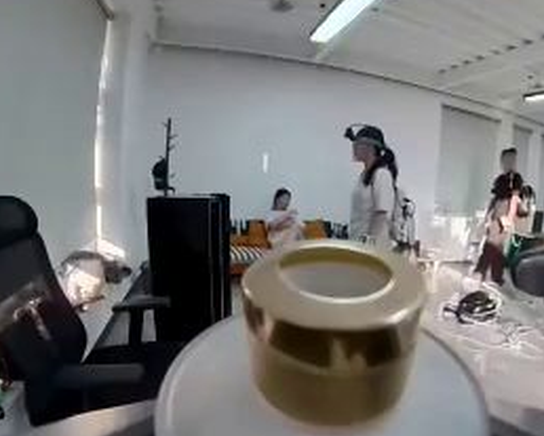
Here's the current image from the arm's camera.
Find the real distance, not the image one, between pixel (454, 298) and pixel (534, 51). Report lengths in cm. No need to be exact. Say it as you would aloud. Three hundred seven centimetres.
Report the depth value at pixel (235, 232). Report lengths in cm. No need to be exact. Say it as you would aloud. Four hundred eleven centimetres.
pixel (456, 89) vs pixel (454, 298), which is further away Pixel (456, 89).
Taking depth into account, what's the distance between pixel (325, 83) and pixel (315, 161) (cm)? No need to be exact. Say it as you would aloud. One hundred nine centimetres.
